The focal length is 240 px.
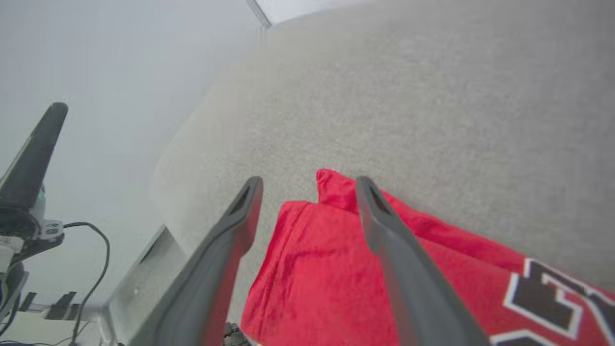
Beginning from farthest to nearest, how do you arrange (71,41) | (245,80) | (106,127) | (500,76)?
(106,127) → (71,41) → (245,80) → (500,76)

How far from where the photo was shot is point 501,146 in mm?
164

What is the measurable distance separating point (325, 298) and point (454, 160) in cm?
13.7

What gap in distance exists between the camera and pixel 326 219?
0.166m

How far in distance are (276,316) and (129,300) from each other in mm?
1118

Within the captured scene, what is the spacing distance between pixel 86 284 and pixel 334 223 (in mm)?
1083

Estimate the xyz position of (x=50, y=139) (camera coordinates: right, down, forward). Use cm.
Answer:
(-18.9, -2.4, 16.4)

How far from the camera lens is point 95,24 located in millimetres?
584

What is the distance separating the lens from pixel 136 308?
0.883 m

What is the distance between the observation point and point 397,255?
71 millimetres

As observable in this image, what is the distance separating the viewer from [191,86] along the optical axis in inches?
31.30

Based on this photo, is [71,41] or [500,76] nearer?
[500,76]

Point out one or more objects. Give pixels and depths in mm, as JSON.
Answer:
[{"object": "garment", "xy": [317, 269], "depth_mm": 159}]

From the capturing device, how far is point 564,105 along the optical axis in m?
0.156

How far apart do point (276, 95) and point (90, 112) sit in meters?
0.640

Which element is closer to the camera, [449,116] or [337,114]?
[449,116]

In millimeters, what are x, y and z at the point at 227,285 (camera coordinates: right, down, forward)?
(-23, 34, 69)

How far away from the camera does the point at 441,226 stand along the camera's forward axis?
0.152 m
